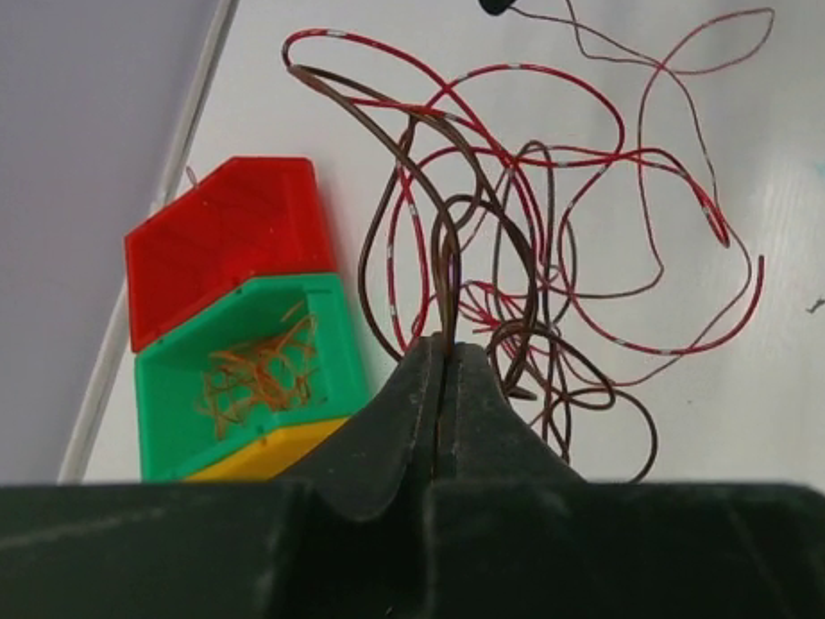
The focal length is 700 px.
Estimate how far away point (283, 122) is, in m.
0.684
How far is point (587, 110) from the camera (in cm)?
51.6
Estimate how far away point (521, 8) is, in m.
0.574
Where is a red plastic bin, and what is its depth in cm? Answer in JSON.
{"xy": [251, 220], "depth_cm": 63.9}
